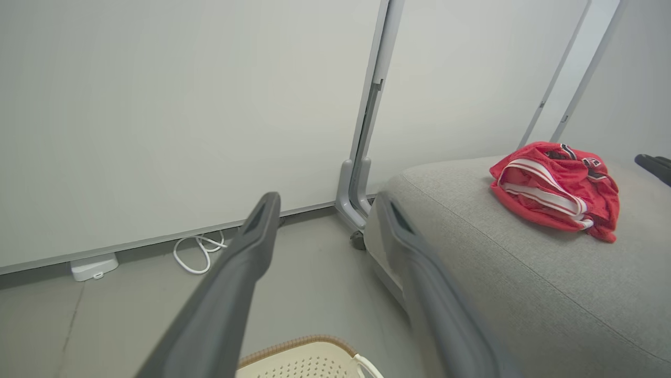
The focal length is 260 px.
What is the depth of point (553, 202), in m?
0.39
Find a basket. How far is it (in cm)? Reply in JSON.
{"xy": [315, 356], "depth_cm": 42.7}
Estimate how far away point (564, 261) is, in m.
0.36
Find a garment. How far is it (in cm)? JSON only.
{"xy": [555, 187], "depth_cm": 39.5}
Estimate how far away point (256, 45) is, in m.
0.56
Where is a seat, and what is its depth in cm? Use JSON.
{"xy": [567, 292], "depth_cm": 33.4}
